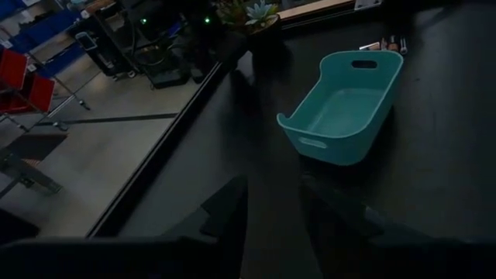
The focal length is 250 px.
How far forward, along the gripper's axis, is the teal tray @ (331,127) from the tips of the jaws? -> About 22.0cm
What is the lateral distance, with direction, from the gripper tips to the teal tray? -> 9.6cm to the right
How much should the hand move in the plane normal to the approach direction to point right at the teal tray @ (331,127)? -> 9.6cm to the right; 3.9cm down
